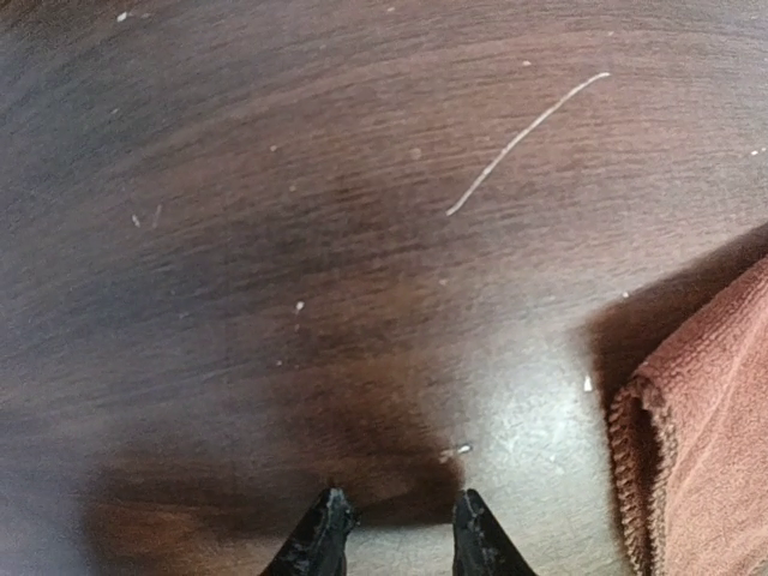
Question: Test item: indicate whether the towel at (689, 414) is located left or right of the gripper.
Answer: right

Question: Find the distance between the towel and the camera. Round it.
Answer: 3 inches

